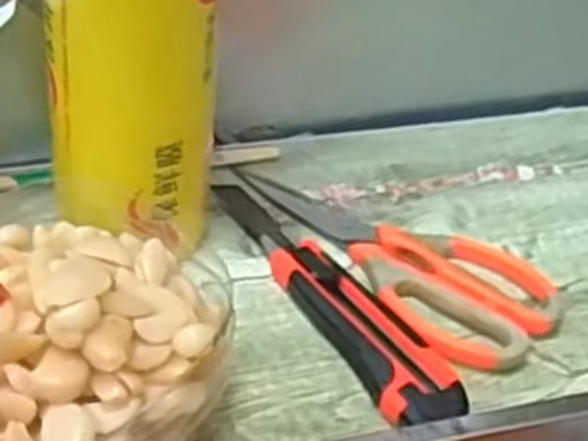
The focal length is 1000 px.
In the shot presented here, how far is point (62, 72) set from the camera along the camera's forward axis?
19.10 inches

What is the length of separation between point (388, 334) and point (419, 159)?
7.05 inches

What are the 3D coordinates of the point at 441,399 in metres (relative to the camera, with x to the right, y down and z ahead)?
(0.068, 0.085, 0.493)

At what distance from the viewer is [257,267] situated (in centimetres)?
57.4

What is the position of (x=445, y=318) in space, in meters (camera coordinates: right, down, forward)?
(0.078, 0.053, 0.556)

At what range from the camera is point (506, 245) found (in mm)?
618

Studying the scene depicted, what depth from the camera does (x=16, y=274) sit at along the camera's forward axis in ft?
1.412

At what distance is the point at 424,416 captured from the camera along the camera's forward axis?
48.3cm

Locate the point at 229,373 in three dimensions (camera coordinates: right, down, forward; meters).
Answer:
(-0.034, 0.078, 0.507)

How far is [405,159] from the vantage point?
0.667 metres

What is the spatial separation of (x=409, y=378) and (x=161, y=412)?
0.136m

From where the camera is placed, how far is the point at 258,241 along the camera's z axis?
22.95 inches

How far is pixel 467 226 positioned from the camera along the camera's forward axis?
0.624 meters

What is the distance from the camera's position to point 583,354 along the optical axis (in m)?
0.552
